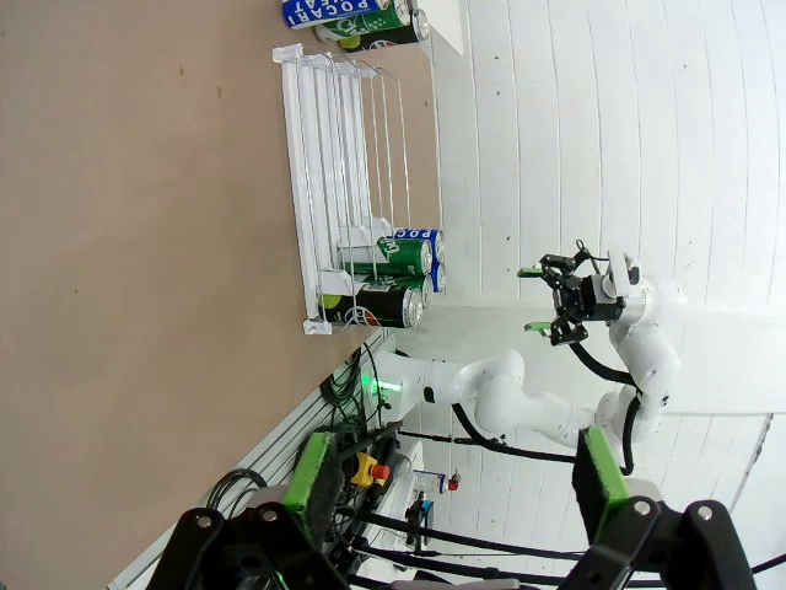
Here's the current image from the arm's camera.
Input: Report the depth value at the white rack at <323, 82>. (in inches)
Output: Roughly 22.9 inches from the viewpoint.
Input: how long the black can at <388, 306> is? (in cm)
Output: 13.5 centimetres, roughly.
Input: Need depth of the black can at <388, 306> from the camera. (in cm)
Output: Around 56.2 centimetres.
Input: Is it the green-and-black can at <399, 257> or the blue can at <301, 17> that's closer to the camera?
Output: The blue can is nearer the lens.
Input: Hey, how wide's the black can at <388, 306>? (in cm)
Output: It's about 5.1 centimetres across.
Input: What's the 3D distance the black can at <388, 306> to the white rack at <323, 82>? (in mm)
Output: Looks like 333 millimetres.
